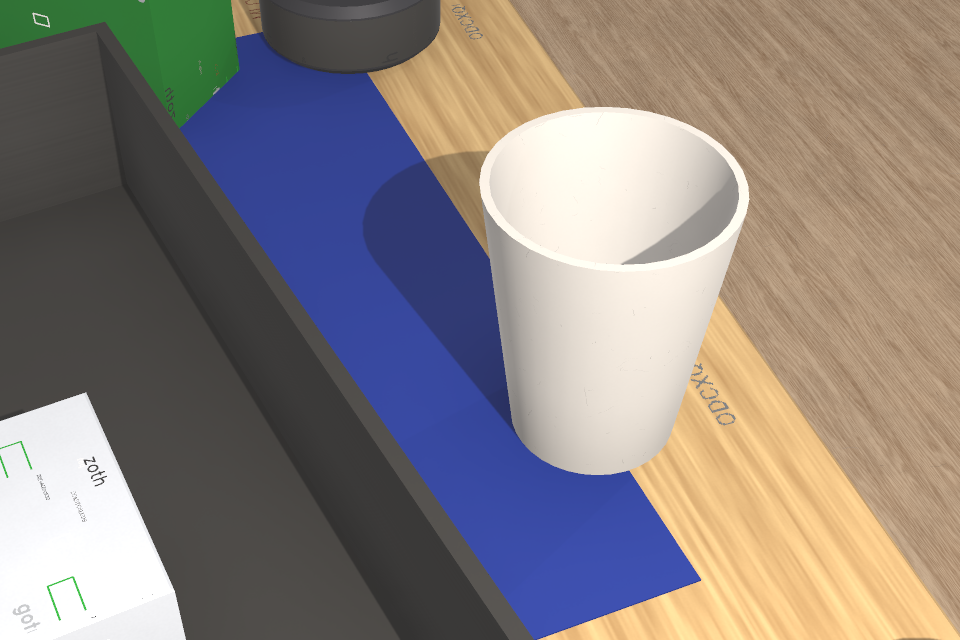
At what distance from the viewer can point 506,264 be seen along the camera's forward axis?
414 millimetres

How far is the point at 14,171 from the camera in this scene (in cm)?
54.7

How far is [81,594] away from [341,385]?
9.2 cm

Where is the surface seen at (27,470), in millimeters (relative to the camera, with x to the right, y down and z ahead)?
(-119, 40, 368)

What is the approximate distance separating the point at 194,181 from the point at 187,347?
70 mm

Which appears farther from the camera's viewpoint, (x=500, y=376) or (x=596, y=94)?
(x=596, y=94)

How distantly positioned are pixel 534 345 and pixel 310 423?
0.242ft

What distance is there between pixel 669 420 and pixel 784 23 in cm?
173.2

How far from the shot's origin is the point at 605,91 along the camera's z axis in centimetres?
194.5

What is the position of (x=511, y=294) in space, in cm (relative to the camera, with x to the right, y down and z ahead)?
(1.0, -0.8, 42.2)

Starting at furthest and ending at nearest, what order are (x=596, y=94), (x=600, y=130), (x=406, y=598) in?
(x=596, y=94)
(x=600, y=130)
(x=406, y=598)

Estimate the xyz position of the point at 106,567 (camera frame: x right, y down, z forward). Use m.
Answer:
(-0.092, 0.061, 0.346)

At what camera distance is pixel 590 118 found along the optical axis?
44.8 centimetres

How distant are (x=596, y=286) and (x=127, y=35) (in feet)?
0.91

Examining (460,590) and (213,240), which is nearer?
(460,590)

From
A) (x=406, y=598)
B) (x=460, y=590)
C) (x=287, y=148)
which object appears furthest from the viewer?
(x=287, y=148)

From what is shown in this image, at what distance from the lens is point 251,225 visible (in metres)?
0.56

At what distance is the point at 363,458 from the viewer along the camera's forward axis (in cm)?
39.3

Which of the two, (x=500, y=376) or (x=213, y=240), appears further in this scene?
(x=500, y=376)

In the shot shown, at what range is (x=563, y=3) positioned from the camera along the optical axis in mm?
2118

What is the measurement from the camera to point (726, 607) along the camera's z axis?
0.43 metres

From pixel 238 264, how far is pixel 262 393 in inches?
2.13

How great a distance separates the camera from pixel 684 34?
2056mm
